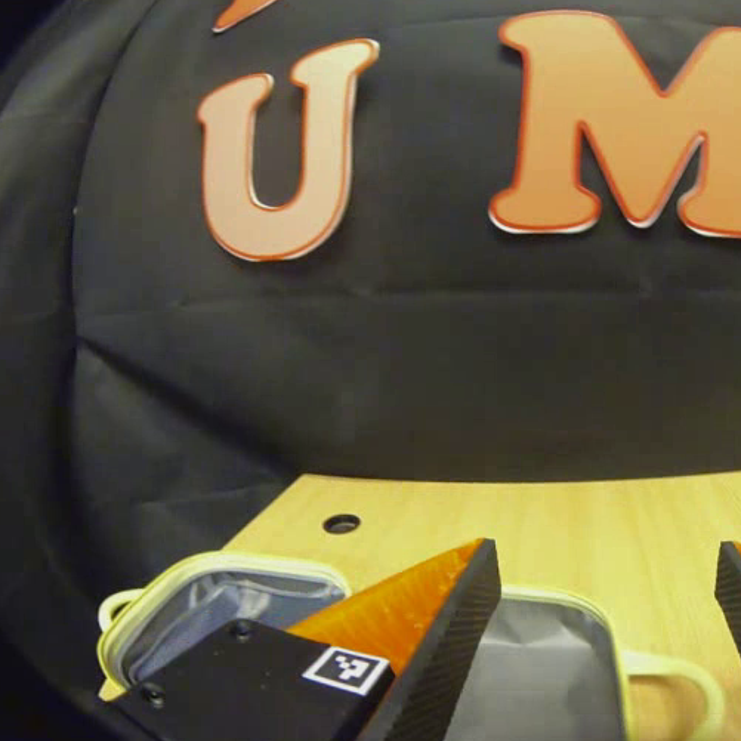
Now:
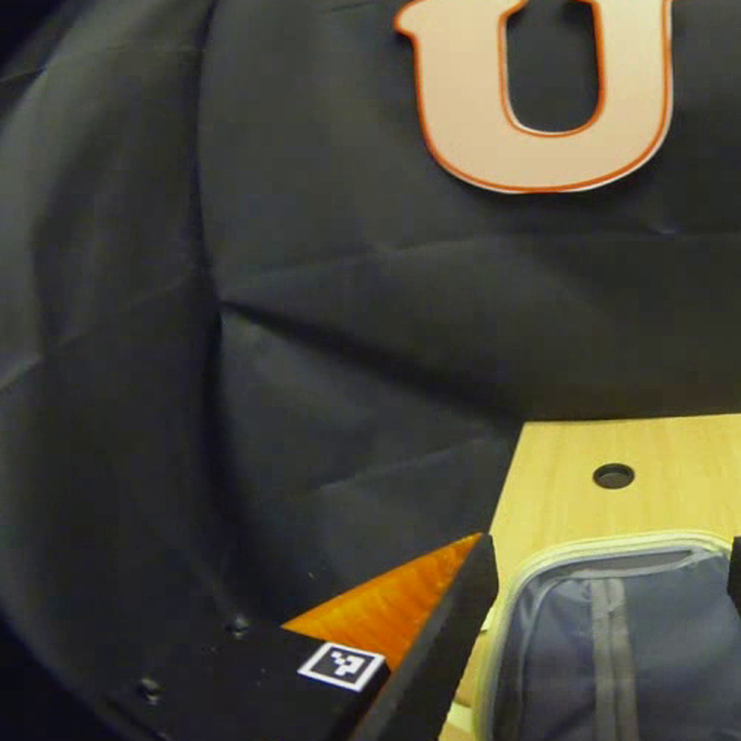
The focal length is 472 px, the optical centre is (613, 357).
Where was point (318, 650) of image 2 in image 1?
on the gripper
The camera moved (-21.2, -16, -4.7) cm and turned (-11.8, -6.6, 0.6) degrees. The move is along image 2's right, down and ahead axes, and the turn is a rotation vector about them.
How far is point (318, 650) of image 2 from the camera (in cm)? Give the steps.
In image 1: it moves with the camera, so can't triangulate
Estimated depth ≈ 6.7 cm
